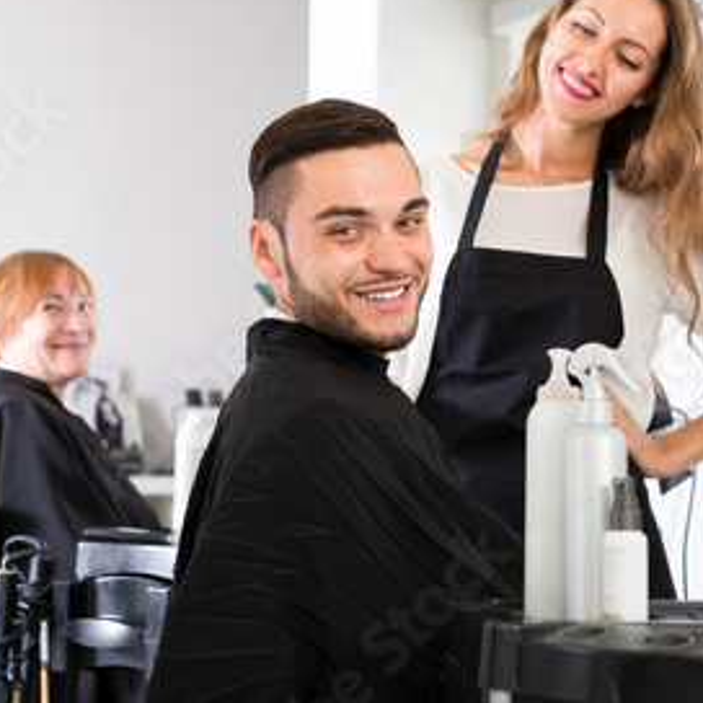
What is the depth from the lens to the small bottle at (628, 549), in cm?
107.6
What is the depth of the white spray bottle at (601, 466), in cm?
110.8
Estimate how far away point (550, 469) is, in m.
1.15
